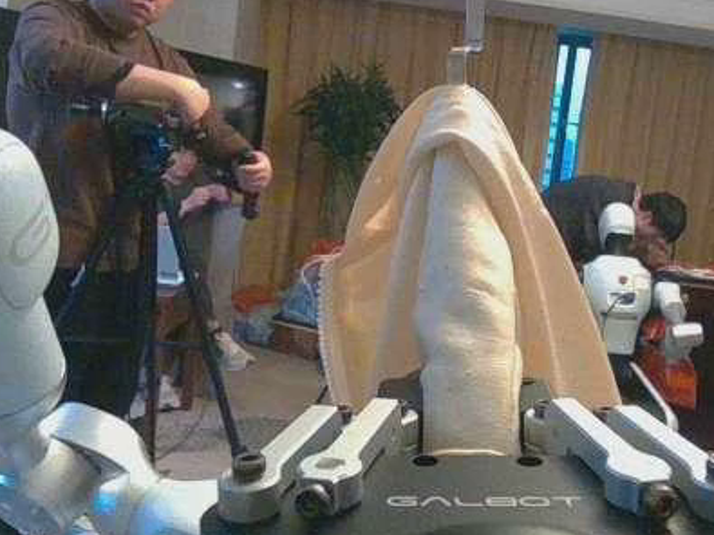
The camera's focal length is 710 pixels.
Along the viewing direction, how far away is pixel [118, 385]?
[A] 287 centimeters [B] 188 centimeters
B
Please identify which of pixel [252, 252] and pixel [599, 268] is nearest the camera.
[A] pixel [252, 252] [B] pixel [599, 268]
B
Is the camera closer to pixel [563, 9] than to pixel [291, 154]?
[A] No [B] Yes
B
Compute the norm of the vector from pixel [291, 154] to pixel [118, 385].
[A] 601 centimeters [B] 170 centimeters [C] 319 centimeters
C
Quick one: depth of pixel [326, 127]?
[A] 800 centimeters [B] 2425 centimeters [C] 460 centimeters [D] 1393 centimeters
C
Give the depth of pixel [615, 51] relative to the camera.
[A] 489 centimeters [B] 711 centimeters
A
